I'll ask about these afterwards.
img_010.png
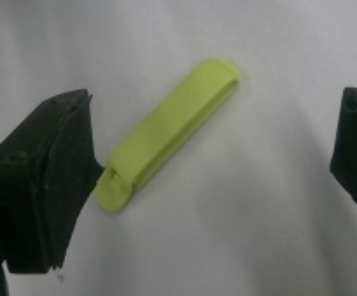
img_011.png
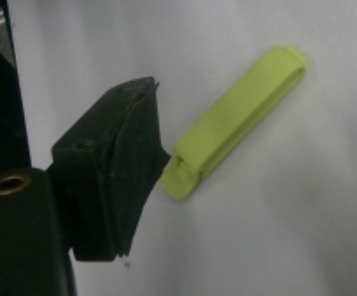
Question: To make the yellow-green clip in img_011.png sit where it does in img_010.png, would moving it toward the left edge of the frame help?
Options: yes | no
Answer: yes

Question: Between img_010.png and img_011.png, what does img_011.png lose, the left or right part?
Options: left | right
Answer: right

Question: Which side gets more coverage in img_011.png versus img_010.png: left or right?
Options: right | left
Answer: left

